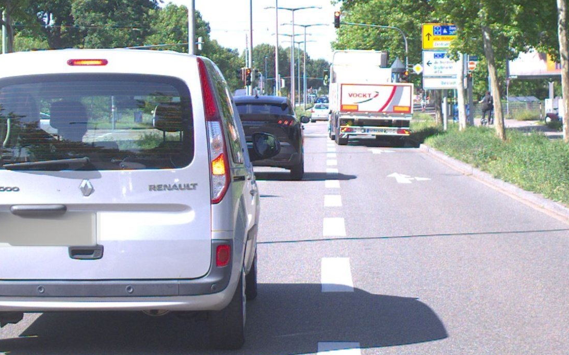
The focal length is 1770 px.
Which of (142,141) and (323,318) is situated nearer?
(142,141)

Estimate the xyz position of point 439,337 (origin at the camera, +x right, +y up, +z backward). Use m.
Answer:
(0.98, -1.00, -11.17)

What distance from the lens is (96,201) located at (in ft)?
30.7

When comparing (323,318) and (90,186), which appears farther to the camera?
(323,318)

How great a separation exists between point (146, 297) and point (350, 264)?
22.8ft

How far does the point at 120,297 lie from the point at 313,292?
4653 mm

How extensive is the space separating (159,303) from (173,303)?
79 millimetres

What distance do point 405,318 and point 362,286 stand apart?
202 centimetres

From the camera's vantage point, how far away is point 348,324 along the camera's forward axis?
11823mm

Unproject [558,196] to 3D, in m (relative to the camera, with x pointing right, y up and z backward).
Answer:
(3.96, -0.28, -25.66)

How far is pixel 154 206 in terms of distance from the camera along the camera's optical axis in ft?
31.8

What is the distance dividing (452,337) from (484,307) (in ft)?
5.68

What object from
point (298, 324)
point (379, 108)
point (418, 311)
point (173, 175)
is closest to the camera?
point (173, 175)

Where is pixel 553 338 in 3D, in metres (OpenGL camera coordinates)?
(1.68, -1.00, -11.13)

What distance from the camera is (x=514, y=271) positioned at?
1561 cm

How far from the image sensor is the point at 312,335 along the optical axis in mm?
11369

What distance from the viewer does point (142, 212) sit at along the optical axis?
940cm

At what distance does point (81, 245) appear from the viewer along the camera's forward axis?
9.28m

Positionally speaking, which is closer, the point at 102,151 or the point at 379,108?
the point at 102,151

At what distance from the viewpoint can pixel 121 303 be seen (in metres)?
9.34

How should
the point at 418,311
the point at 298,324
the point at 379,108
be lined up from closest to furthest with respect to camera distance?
the point at 298,324, the point at 418,311, the point at 379,108

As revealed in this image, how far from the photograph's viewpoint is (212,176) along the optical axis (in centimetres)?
941

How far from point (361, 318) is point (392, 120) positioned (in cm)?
5031
